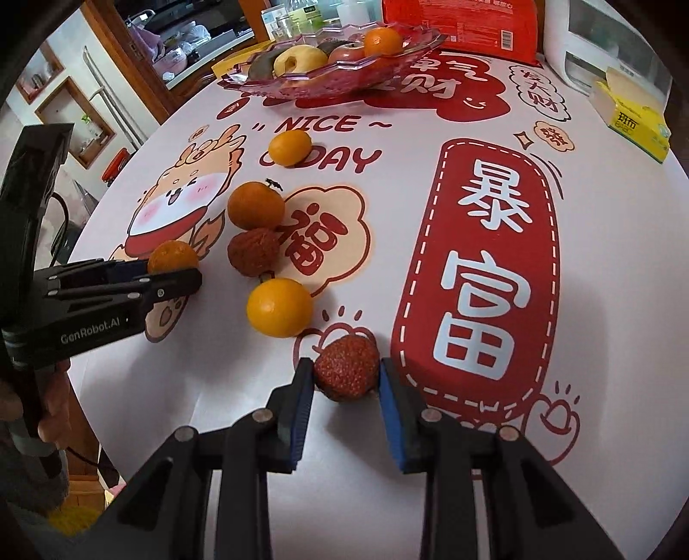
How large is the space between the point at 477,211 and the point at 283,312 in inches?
5.31

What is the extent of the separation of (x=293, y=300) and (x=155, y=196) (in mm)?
283

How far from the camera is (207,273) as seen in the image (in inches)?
7.01

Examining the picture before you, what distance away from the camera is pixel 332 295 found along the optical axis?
0.491 feet

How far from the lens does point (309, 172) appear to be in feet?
0.640

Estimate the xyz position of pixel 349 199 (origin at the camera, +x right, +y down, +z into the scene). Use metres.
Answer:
(0.003, -0.068, 0.174)

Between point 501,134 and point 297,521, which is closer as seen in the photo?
point 297,521

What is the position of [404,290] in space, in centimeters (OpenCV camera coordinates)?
(3.2, -0.4, 14.2)

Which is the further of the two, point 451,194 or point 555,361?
point 451,194

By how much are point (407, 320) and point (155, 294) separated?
0.145m

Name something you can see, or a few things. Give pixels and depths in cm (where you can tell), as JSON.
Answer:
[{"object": "red packet", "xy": [460, 26]}, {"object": "dark red bumpy fruit", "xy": [347, 368], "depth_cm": 10.7}]

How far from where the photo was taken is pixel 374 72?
0.558 ft

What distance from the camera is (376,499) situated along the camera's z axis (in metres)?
0.103

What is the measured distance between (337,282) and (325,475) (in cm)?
10.8

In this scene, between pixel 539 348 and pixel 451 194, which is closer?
pixel 539 348

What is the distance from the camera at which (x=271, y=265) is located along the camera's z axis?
0.167 meters

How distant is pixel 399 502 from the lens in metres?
0.100

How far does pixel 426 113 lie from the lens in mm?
202
